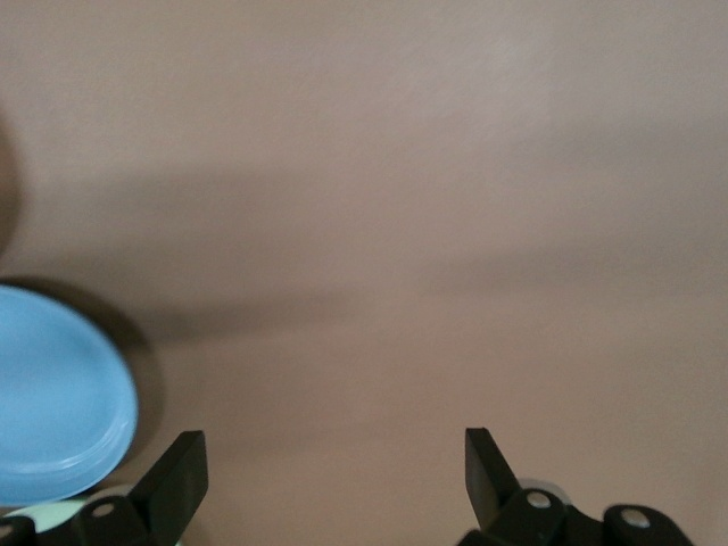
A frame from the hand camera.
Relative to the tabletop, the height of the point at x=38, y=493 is 2.1 cm.
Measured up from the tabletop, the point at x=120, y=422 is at 1.5 cm.
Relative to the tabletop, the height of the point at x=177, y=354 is 0.0 cm.
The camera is 34.8 cm above the tabletop.
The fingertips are 21.0 cm off the tabletop.
